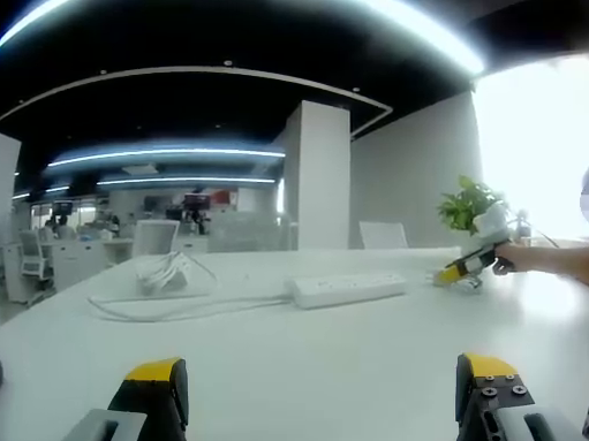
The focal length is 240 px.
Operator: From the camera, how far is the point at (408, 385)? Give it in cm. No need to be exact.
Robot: 14 cm
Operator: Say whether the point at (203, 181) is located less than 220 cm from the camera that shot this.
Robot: No
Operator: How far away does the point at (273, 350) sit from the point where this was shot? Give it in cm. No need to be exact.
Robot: 21 cm
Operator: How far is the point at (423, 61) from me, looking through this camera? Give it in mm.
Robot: 1925 mm
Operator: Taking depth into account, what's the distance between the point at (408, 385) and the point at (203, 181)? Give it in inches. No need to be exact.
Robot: 199 in
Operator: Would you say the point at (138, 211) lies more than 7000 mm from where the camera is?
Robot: No
